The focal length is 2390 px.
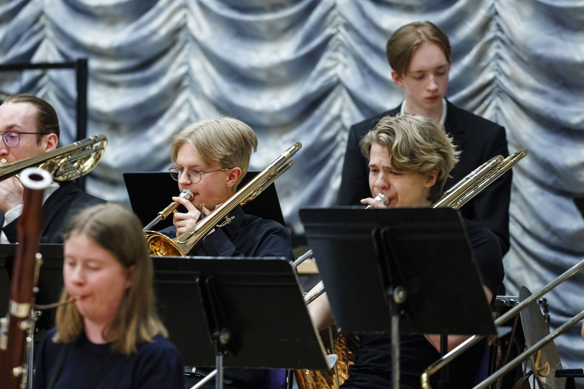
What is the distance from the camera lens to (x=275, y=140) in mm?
12637

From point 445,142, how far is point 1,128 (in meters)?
2.23

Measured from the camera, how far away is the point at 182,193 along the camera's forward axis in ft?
29.4

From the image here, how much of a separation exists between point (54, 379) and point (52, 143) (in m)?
3.68

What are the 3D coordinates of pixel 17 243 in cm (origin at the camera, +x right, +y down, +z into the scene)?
(-77, 14, 672)

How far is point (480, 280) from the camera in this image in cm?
663

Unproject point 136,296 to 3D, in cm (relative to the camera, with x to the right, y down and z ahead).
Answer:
(-41, 27, 624)

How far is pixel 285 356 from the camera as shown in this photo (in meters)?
6.91

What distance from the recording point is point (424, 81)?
10.1 metres

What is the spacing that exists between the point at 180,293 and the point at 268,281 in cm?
39

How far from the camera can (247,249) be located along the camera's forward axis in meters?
8.73

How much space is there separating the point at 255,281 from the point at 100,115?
6.73 metres

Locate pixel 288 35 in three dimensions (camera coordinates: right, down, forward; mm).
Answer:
(-19, -851, 12762)

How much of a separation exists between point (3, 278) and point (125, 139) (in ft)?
18.8

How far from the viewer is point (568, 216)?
11.5 meters

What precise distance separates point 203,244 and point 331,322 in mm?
548

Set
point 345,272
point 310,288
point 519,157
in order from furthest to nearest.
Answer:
point 310,288 > point 519,157 > point 345,272

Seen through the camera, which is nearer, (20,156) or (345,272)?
(345,272)

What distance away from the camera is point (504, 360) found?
8.32 metres

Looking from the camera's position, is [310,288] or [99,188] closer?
[310,288]

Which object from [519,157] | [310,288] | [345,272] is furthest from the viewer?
[310,288]

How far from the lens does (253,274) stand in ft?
22.3
